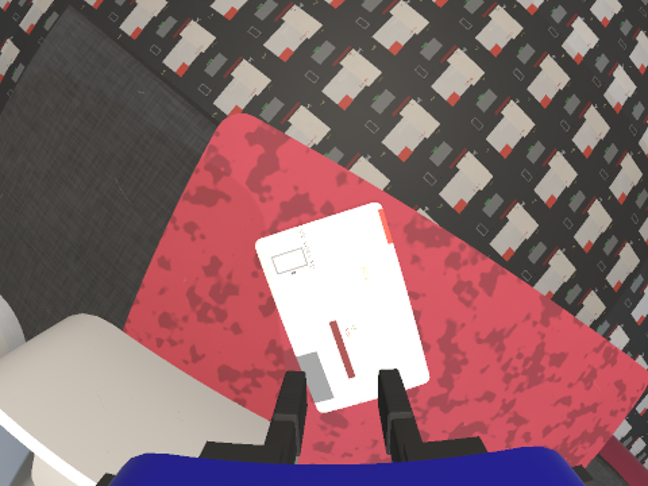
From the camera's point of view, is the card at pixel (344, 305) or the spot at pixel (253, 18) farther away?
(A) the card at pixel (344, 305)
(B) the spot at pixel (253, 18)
(B)
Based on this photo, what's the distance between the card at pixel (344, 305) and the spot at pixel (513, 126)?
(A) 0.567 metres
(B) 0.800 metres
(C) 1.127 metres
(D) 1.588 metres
(B)
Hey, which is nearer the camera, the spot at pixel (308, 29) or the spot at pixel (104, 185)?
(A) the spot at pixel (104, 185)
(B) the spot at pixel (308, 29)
(A)
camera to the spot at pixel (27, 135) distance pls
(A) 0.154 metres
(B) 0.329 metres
(A)
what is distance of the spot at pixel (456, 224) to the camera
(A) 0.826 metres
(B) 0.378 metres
(A)
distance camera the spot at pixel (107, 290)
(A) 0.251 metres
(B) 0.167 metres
(B)
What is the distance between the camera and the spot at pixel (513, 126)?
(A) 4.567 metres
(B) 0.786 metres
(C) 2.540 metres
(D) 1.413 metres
(B)
